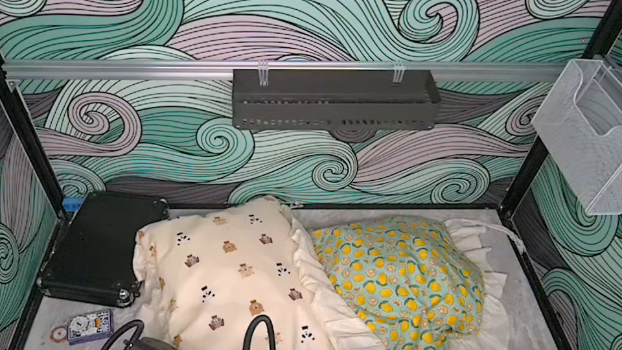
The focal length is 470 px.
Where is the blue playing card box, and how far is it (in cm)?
(91, 325), 98.9 cm
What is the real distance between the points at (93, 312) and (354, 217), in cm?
67.6
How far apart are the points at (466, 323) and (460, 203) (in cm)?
44.9
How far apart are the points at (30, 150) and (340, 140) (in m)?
0.739
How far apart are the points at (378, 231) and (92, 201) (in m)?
0.699
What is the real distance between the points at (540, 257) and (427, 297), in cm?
41.9
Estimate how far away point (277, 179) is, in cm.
120.8
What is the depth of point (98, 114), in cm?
108.1
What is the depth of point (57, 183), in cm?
121.7
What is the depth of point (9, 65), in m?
0.968
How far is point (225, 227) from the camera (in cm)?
102.1
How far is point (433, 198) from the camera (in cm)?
127.7
